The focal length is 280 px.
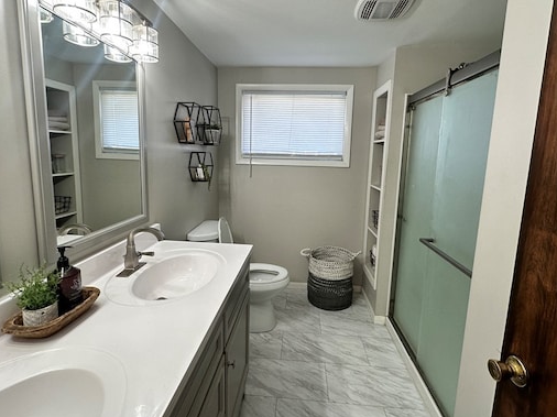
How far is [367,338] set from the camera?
2.24 meters

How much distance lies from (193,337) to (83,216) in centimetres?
69

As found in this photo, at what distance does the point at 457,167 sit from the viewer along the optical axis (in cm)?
142

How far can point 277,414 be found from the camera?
5.22 ft

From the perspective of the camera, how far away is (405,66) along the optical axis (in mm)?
2008

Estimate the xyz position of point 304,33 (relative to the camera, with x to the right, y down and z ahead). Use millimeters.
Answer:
(178, -1200, 1824)

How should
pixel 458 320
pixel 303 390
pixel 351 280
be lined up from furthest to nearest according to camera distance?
pixel 351 280
pixel 303 390
pixel 458 320

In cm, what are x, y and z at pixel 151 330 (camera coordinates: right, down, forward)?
(-37, 35, 83)

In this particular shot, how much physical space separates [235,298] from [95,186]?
769 millimetres

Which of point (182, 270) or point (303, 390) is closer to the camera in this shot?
point (182, 270)

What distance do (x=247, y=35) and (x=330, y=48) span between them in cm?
65

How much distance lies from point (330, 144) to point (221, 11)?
1.55 meters

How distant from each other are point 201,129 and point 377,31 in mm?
1426

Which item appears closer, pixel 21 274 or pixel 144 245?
pixel 21 274

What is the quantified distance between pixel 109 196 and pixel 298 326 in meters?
1.78

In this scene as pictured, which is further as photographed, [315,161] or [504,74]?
[315,161]

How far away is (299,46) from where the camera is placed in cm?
206

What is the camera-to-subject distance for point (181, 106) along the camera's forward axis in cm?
187

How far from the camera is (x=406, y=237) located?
6.85 feet

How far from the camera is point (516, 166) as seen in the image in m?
0.80

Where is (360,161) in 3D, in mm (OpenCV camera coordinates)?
(811, -477, 2704)

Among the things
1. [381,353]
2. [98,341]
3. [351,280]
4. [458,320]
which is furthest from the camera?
[351,280]

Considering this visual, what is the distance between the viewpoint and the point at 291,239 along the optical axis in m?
2.91
